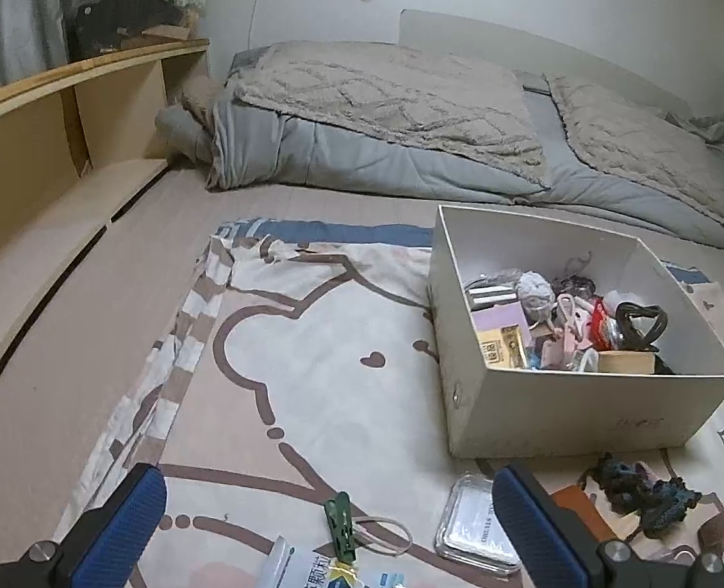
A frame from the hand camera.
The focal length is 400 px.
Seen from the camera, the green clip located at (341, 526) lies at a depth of 9 inches.
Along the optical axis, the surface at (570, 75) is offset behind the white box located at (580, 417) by 28 inches.
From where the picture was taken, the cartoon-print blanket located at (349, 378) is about 15 inches away.
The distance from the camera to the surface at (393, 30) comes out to 38 inches.
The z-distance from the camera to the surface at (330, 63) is 30 inches.
